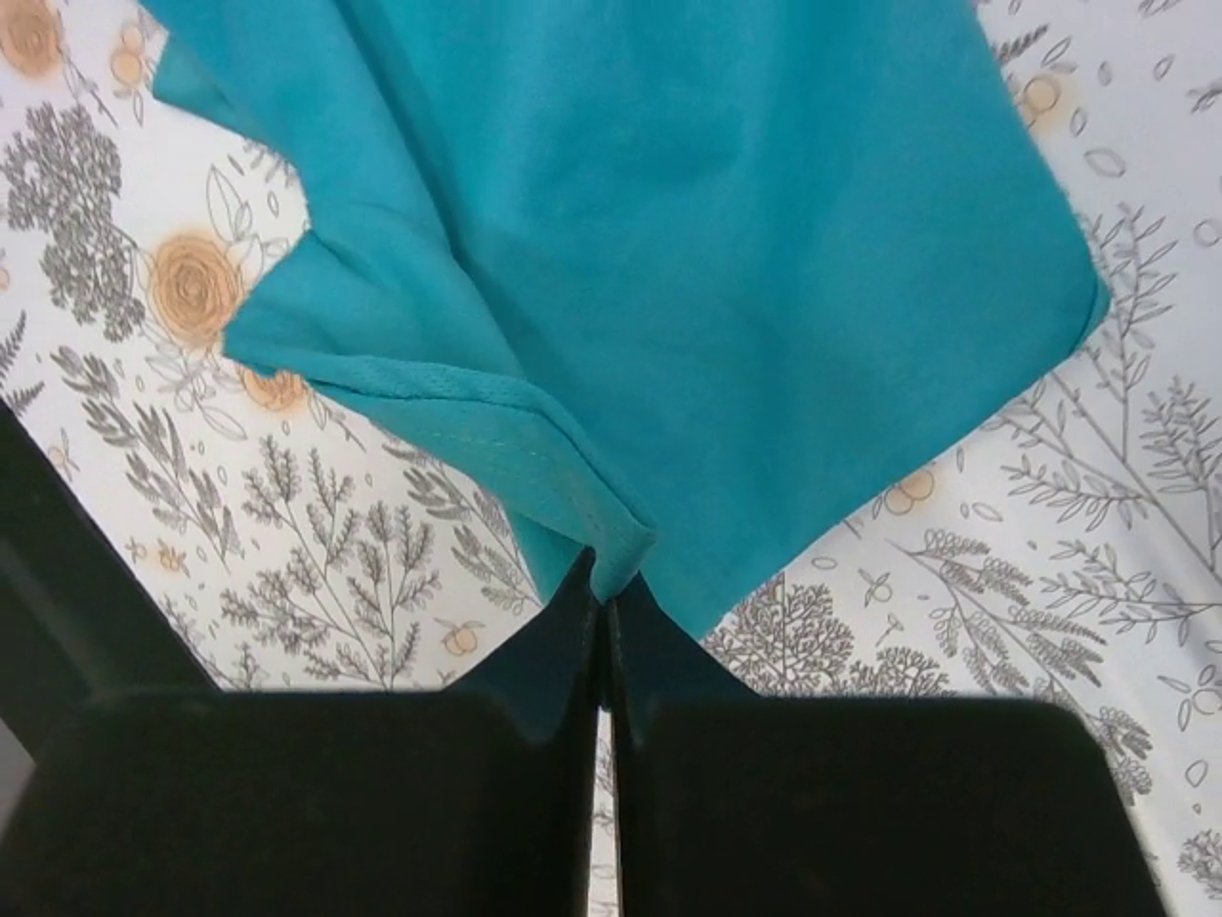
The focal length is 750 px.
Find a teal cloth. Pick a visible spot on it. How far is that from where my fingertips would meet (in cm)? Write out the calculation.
Where the fingertips would meet: pixel (604, 563), depth ≈ 14.9 cm
Teal cloth: pixel (669, 249), depth ≈ 22.8 cm
Forward = object depth − fingertip depth = 22.8 − 14.9 = 7.9 cm
Right of the fingertips ≈ 1.9 cm
Down from the fingertips ≈ -8.5 cm
Straight-line distance = √(forward² + right² + down²) = √(7.9² + 1.9² + (-8.5)²) = 11.8 cm
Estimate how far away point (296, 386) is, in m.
0.271
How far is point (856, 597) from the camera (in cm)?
23.9
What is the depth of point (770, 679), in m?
0.253
